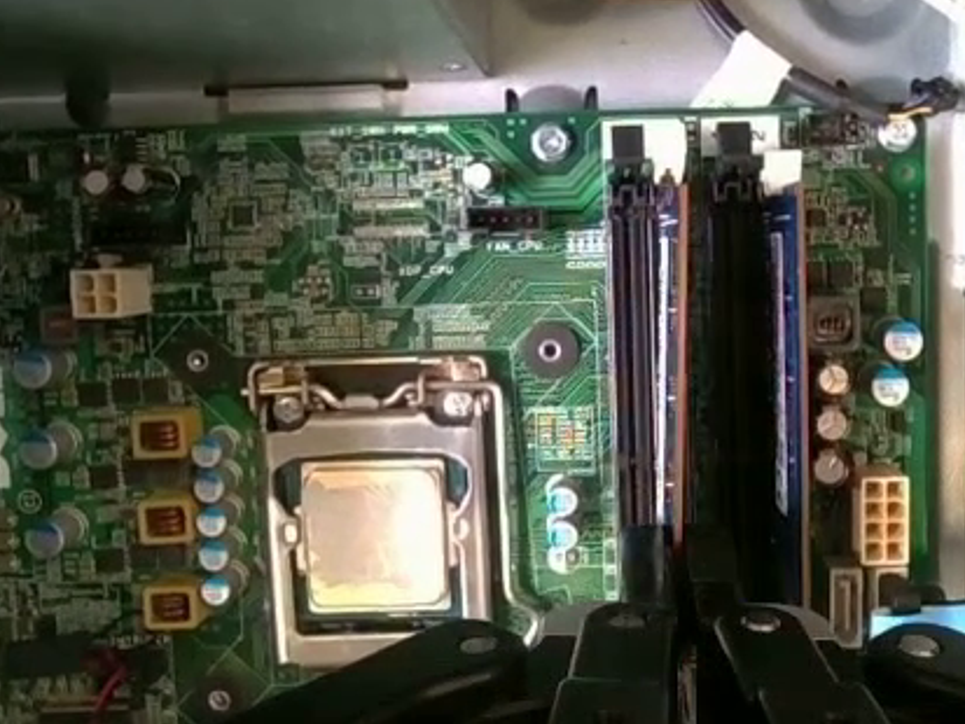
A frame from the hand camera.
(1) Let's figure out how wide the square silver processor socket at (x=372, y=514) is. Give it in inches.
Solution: 1.2 inches.
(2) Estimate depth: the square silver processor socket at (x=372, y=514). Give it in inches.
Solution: 7.6 inches.
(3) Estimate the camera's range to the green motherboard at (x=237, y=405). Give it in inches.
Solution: 7.7 inches.
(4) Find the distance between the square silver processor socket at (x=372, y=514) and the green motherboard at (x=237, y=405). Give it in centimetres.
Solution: 3.7 centimetres.
